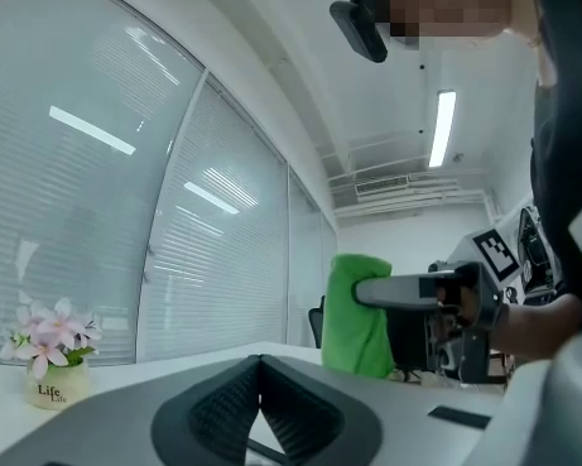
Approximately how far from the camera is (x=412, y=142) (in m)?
2.53

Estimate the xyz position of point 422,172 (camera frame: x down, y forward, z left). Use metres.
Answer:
(-0.944, 2.674, -1.987)

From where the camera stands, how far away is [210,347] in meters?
0.64

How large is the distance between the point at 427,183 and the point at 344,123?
1502 mm

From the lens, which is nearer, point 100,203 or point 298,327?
point 100,203

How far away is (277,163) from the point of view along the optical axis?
156.3 centimetres

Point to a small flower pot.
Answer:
(53, 373)

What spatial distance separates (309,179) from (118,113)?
1996 millimetres

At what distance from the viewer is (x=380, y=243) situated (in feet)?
10.09

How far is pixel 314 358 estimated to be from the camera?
0.66 m

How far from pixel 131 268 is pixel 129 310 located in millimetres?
130

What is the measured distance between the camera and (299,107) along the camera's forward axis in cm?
226.2

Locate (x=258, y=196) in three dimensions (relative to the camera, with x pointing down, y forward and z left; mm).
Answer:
(-235, 1193, 203)

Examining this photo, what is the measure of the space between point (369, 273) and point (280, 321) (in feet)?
3.79

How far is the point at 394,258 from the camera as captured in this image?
113.99 inches

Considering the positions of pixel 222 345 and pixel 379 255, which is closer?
pixel 222 345

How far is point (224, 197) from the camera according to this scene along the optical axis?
903mm

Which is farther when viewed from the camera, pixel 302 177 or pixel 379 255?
pixel 379 255
